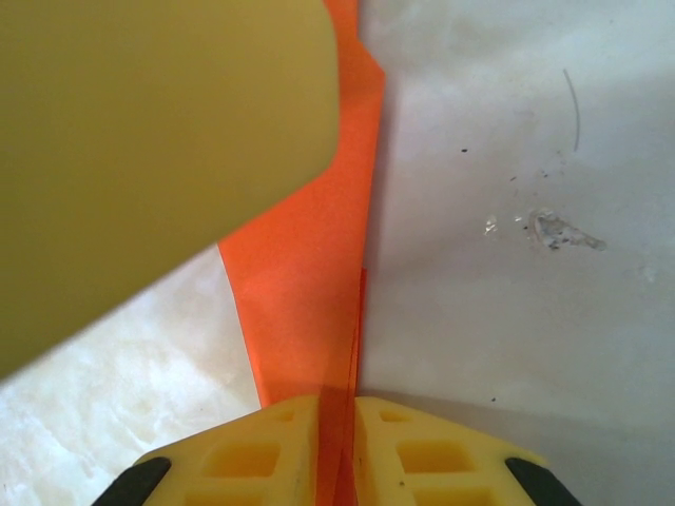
What distance is there between the point at x=464, y=268 and the sheet at x=306, y=285? Measure in inches. 1.4 inches
What depth does the camera see the point at x=522, y=287 at? Measure in inches. 3.0 inches
In this picture, how far from the camera is the point at x=406, y=209? Measure in inches. 3.4 inches
How far away does the sheet at x=306, y=285 sit from the point where this was shot? Measure in inches. 3.8 inches
Of the two, the point at x=330, y=448 and the point at x=575, y=250, which one is farther back? The point at x=330, y=448
Tell me how far into the scene the point at x=437, y=218 sits, measured from the camera. Measure in inches. 3.3 inches
